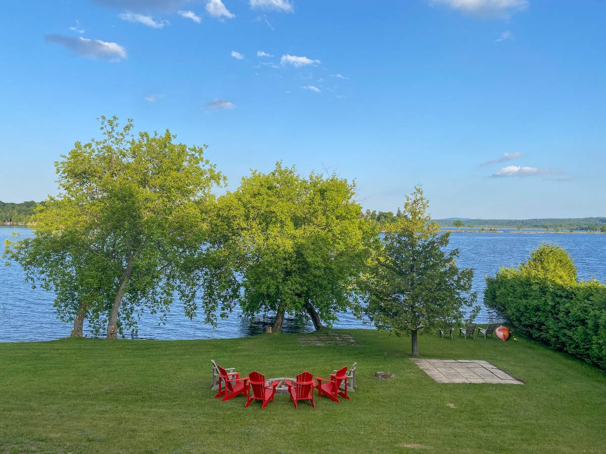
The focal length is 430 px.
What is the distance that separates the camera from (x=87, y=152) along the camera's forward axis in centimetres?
2434

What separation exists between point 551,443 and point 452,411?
101 inches

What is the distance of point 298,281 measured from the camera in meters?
24.5

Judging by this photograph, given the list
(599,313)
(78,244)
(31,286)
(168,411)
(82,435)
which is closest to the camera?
(82,435)

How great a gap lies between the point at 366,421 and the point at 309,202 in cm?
1877

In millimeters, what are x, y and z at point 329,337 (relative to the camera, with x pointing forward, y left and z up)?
(24406, -1509, -6282)

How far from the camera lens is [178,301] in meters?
45.3

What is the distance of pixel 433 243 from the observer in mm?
18828

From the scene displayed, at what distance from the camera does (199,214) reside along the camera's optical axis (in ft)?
82.9

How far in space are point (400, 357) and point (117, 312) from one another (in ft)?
53.8

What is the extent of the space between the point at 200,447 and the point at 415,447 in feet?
15.1

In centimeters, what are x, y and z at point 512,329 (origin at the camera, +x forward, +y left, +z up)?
(2598, -1269, -620)

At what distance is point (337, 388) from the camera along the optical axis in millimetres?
12953

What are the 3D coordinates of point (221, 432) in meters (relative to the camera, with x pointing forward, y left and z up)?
(9.90, 1.88, -4.74)

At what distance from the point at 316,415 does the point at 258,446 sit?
268 centimetres

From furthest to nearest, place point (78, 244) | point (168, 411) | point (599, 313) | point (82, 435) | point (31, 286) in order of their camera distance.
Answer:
point (31, 286) > point (78, 244) > point (599, 313) > point (168, 411) > point (82, 435)

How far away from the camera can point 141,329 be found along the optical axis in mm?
33750

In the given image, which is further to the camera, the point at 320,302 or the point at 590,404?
the point at 320,302

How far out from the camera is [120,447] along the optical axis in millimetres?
8648

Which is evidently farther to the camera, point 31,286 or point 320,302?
point 31,286

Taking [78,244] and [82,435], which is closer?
[82,435]

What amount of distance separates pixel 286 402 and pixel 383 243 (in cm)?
1008

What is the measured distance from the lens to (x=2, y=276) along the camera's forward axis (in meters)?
57.6
